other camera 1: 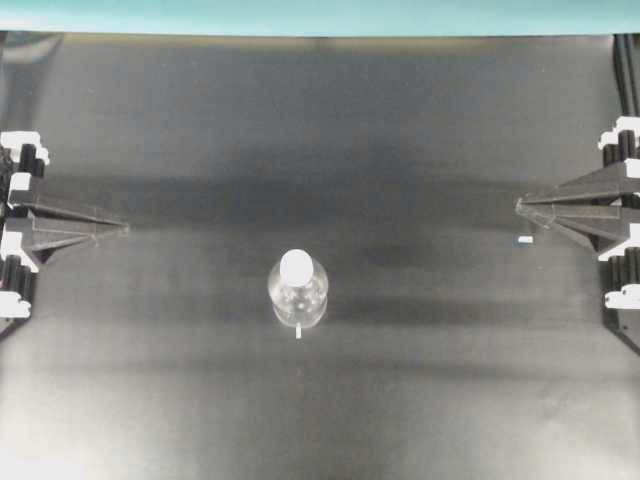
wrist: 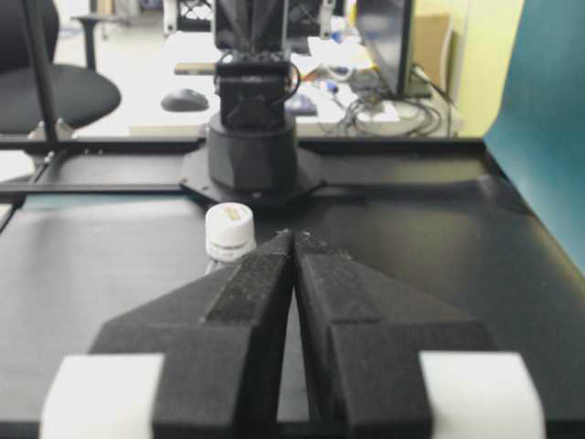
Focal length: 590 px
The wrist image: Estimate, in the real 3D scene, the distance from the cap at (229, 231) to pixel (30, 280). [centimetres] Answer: 37.7cm.
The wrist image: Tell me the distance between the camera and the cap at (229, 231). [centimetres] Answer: 36.8cm.
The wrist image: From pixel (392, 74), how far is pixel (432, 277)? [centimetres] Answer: 67.3cm.
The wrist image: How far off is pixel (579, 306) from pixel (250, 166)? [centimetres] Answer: 41.9cm.
